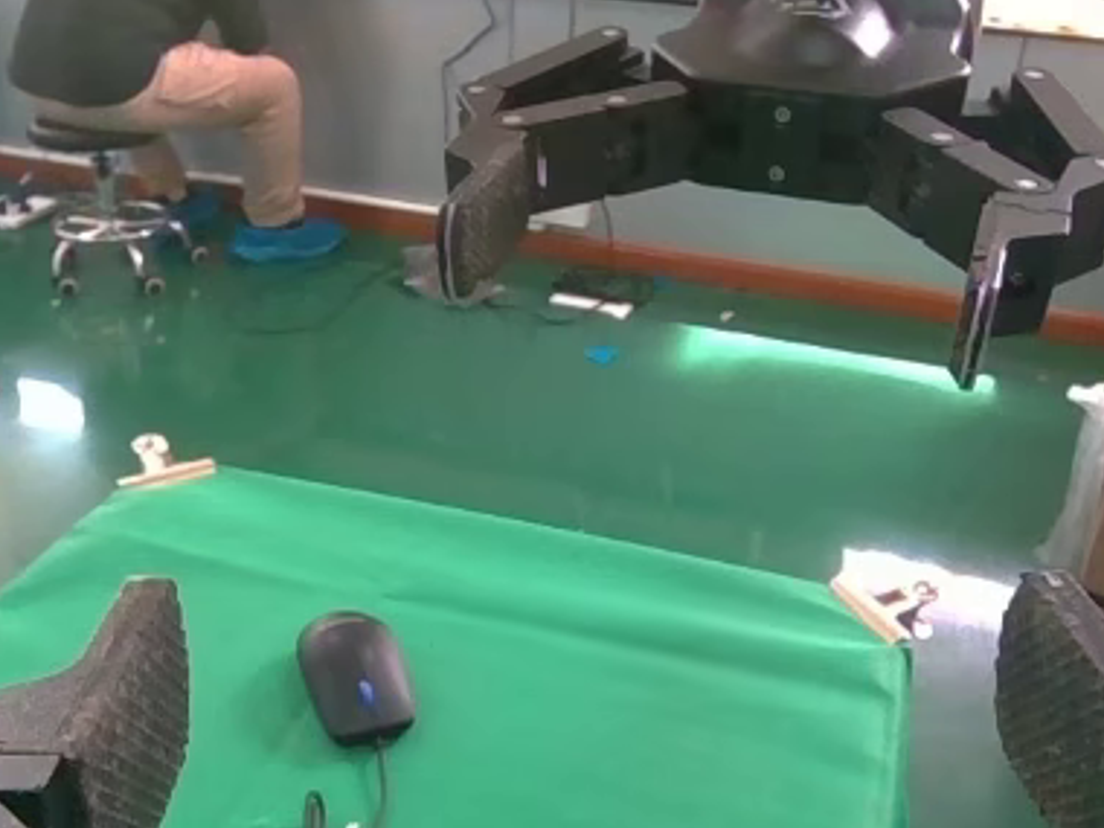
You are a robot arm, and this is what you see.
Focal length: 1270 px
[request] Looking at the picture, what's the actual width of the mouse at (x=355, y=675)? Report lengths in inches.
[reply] 2 inches
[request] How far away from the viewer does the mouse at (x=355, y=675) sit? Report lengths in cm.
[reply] 74 centimeters
